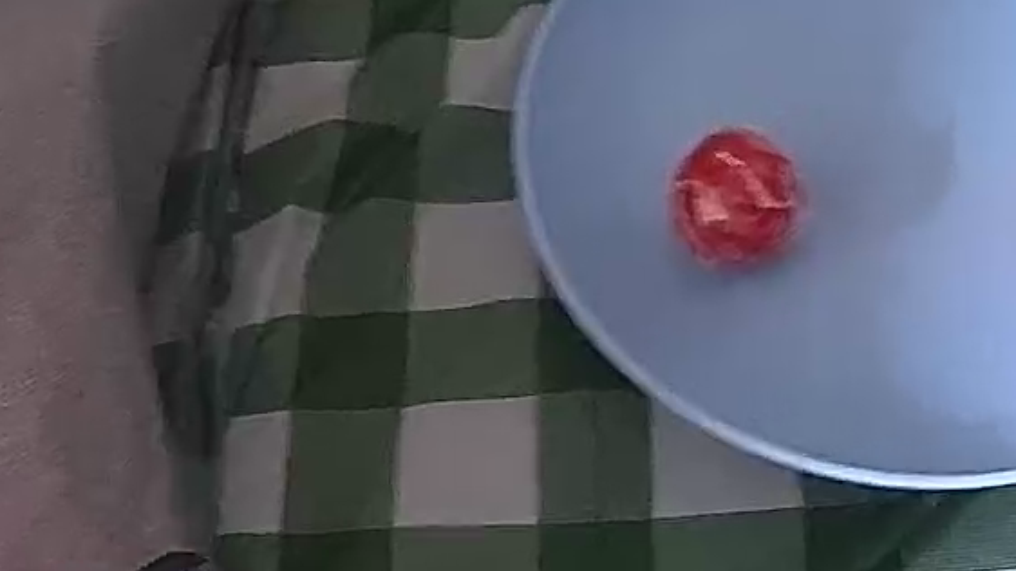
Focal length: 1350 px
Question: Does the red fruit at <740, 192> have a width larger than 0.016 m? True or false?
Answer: true

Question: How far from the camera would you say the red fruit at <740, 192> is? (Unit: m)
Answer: 0.307 m

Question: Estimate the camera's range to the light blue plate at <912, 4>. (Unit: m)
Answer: 0.355 m

